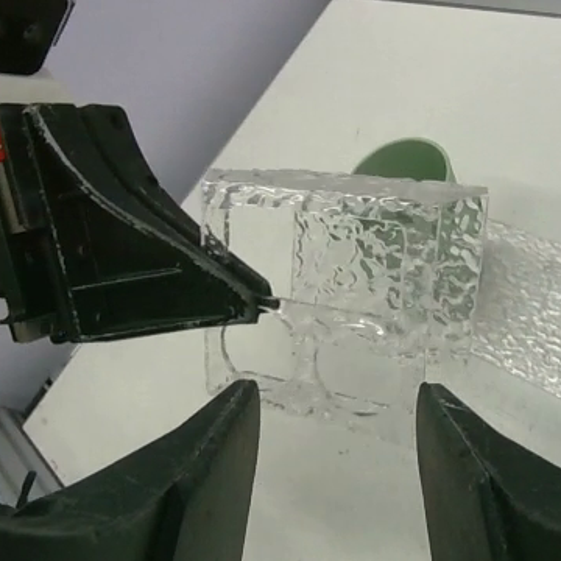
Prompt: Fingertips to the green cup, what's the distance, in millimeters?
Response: 365 mm

